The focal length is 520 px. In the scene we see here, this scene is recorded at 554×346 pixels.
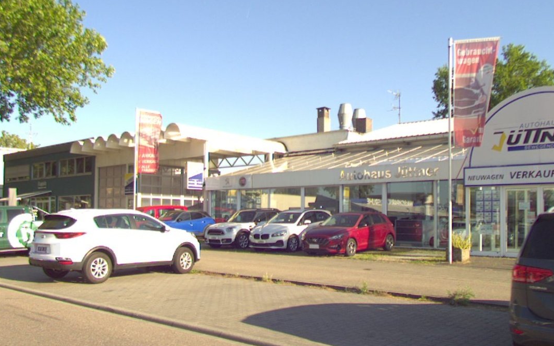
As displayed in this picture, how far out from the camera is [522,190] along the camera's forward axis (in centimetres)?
1545

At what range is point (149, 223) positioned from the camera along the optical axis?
13087 millimetres

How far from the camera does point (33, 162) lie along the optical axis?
42071 mm

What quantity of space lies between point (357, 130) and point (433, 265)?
19.0 m

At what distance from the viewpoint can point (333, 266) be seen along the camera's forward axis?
1523 centimetres

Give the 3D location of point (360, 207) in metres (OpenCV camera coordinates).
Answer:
(4.74, 1.89, 29.39)

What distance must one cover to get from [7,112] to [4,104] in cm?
182

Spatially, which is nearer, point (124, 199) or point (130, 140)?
point (130, 140)

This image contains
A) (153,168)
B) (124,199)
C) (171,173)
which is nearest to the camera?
(153,168)

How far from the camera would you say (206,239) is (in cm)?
2074

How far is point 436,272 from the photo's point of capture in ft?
44.9

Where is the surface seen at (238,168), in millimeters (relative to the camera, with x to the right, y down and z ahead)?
(-2551, -289, 34420)

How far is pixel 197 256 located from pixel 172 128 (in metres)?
15.1

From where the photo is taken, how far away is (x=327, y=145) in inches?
1247

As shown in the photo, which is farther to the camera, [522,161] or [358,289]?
[522,161]

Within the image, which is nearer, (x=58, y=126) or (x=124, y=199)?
(x=58, y=126)

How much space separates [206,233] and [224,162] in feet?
48.3

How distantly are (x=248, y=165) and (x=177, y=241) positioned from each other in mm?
20506

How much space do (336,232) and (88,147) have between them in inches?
869

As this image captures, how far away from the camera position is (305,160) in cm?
3161

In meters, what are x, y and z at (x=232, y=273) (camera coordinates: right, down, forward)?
(-1.20, 2.65, 13.95)

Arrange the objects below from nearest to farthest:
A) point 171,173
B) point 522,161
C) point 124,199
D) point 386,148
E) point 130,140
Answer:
1. point 522,161
2. point 386,148
3. point 130,140
4. point 124,199
5. point 171,173

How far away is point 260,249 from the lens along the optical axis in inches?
748
